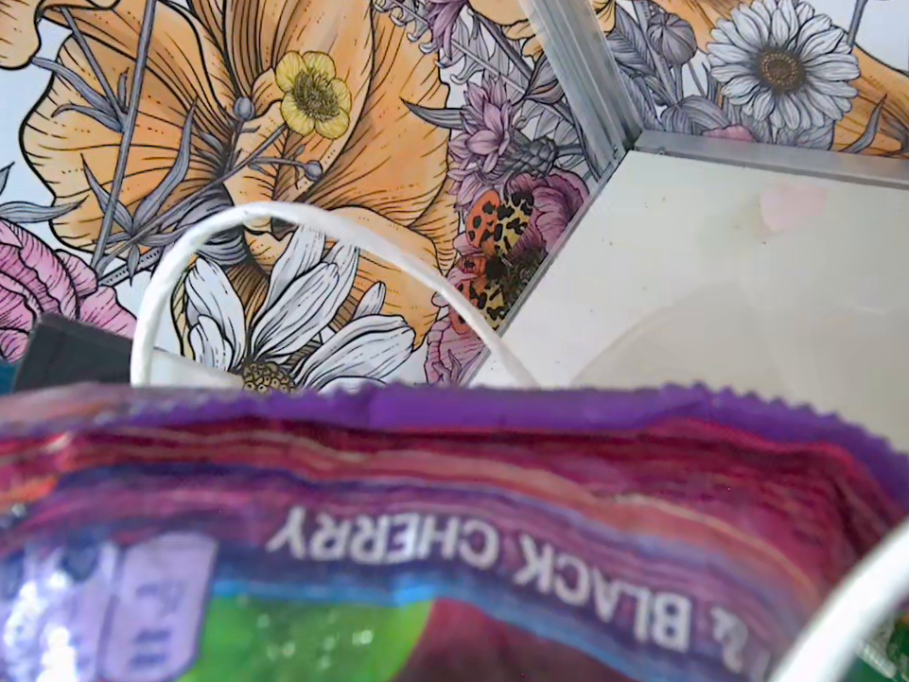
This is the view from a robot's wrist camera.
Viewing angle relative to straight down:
52 degrees
